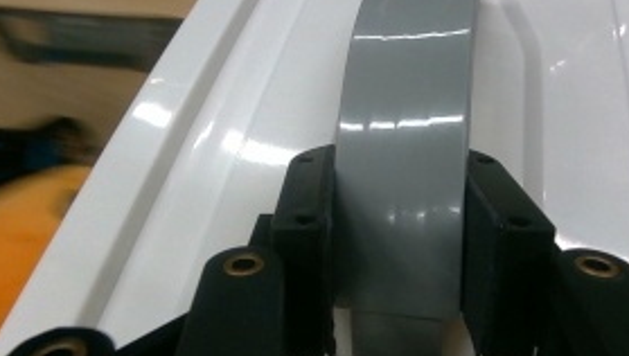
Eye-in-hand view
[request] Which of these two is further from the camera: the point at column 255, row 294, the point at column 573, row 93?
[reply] The point at column 573, row 93.
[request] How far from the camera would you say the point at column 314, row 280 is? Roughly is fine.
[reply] 7 centimetres.
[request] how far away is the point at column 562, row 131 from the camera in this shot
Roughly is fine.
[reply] 16 centimetres.
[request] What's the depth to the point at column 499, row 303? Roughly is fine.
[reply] 8 centimetres.
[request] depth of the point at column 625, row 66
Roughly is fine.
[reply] 17 centimetres.
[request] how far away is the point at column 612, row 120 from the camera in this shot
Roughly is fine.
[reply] 16 centimetres.
